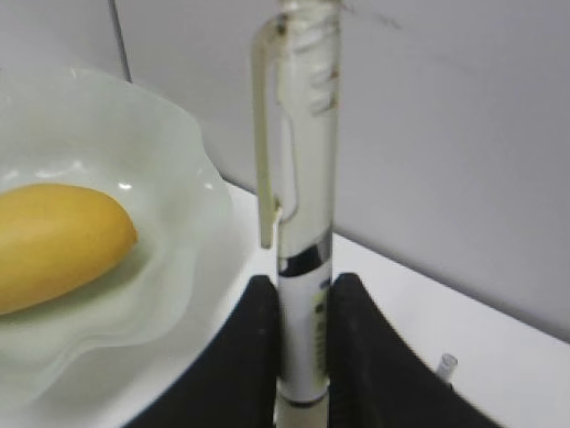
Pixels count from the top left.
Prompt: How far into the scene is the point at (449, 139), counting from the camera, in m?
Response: ~0.256 meters

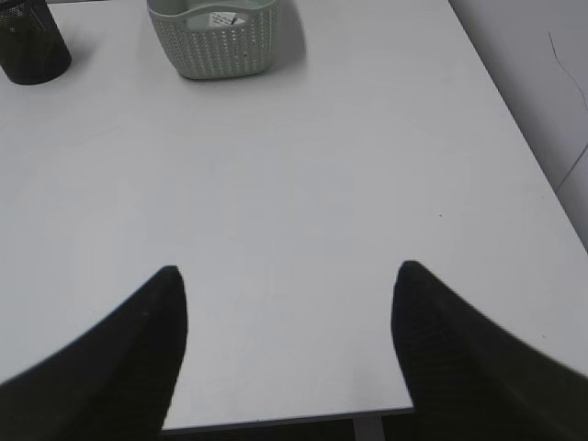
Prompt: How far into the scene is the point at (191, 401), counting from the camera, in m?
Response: ~0.315 meters

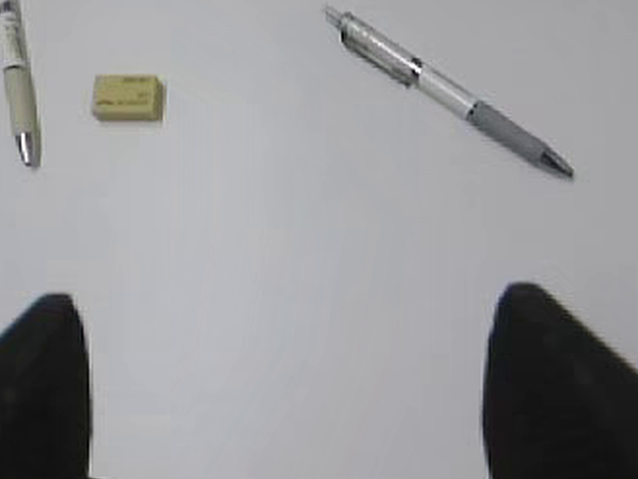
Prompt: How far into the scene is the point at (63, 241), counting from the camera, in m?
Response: ~0.462 meters

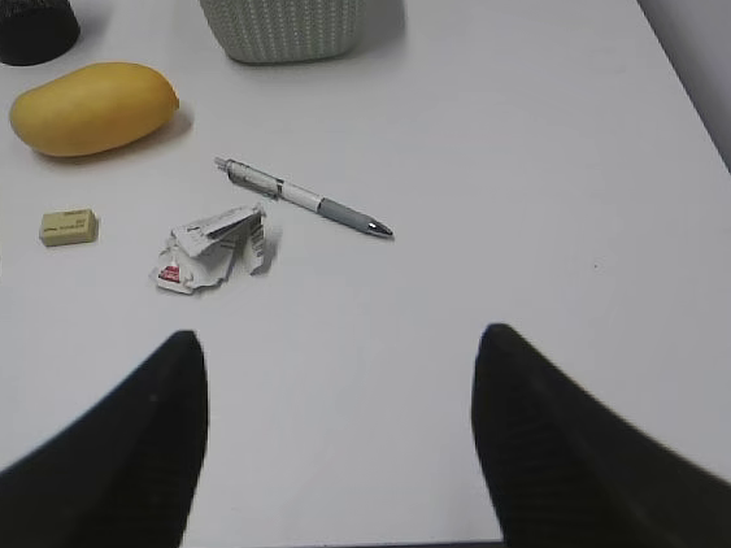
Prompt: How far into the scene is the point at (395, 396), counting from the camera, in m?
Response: ~0.359 meters

